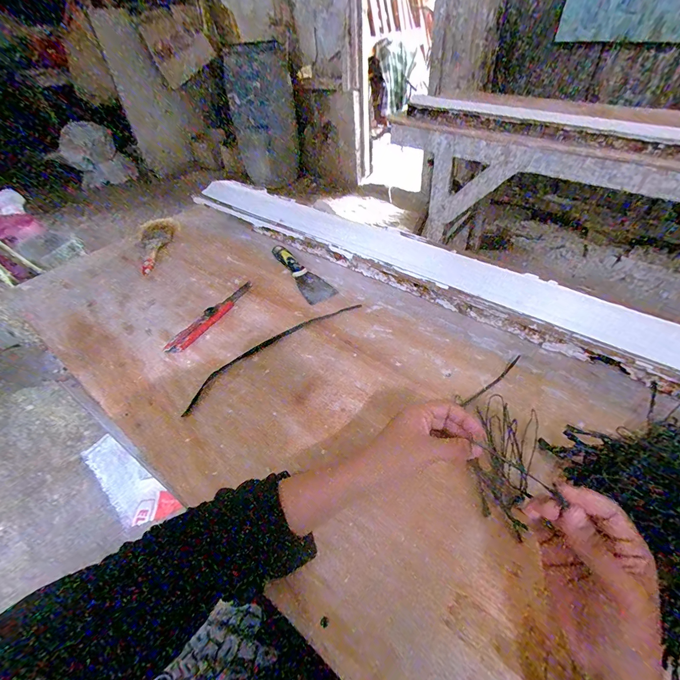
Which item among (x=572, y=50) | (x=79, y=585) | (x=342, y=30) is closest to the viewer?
(x=79, y=585)

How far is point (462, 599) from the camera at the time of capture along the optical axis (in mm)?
317

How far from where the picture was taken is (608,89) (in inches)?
63.88

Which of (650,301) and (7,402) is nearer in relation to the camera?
(7,402)

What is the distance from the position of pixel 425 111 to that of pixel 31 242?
2.13 m

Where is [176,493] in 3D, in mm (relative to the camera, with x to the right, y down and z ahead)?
(-187, 176, 397)

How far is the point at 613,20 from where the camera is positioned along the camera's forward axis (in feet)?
4.75

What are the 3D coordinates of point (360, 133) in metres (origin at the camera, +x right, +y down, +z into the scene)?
(0.145, -1.453, 2.448)

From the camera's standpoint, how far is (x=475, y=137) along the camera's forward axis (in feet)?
3.95

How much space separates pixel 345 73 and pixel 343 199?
30.30 inches

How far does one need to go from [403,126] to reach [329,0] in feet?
4.83

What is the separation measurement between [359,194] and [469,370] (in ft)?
8.00

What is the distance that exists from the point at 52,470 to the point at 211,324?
125.9 cm

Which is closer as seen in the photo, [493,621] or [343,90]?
[493,621]

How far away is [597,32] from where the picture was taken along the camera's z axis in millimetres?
1503

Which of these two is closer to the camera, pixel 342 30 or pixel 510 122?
pixel 510 122

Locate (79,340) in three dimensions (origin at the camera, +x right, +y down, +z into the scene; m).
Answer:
(-0.454, 0.001, 0.606)

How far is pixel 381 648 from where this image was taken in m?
0.30

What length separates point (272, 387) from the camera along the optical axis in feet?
1.62

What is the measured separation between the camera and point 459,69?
1.75m

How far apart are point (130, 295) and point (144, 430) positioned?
13.08 inches

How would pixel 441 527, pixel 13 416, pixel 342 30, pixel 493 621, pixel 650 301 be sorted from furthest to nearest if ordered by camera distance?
pixel 342 30, pixel 650 301, pixel 13 416, pixel 441 527, pixel 493 621

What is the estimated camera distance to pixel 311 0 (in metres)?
2.12
